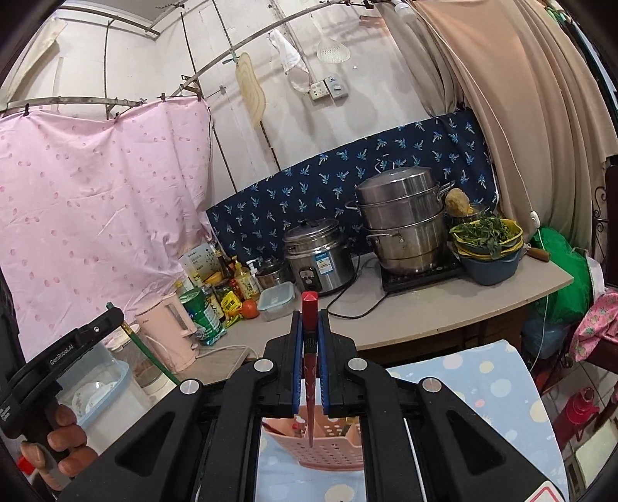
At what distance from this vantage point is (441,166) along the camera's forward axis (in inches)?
34.83

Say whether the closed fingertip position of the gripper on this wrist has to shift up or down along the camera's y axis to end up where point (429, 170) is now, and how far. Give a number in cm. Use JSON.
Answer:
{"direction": "up", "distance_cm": 30.9}

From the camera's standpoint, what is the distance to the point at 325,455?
0.284 metres

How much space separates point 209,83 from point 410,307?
4.999 feet

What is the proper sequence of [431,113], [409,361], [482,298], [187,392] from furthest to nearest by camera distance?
1. [431,113]
2. [409,361]
3. [482,298]
4. [187,392]

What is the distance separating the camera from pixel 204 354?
725 millimetres

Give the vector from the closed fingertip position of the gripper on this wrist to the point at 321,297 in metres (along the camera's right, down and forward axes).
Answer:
(0.042, 0.109, 0.792)

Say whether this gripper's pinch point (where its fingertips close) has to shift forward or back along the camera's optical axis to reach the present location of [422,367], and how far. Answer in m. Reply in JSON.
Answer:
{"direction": "forward", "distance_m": 0.334}

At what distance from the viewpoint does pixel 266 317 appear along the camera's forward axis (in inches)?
34.85

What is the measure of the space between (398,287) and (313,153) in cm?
76.3

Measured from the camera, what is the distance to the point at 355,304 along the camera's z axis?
2.582 feet

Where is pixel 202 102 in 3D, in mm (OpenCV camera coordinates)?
(-608, -887, 1035)

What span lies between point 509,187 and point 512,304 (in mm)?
573

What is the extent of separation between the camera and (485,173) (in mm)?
751

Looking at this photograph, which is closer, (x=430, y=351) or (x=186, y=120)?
(x=430, y=351)

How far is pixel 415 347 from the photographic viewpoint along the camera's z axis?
0.665 metres

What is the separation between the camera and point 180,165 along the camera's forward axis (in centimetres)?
101.6

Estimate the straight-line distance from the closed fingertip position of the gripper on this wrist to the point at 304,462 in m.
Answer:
0.390

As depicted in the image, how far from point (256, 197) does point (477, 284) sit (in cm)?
102.0

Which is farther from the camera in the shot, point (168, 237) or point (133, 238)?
point (168, 237)

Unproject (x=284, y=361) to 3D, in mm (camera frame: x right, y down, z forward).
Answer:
(-10, 38, 83)

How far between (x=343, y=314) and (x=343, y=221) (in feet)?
1.605

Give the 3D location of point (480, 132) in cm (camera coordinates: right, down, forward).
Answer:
(73.6, -55.1, 73.5)

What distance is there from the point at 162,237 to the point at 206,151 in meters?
0.545

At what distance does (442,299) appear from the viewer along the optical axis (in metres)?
0.624

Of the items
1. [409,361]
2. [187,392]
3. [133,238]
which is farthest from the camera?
[133,238]
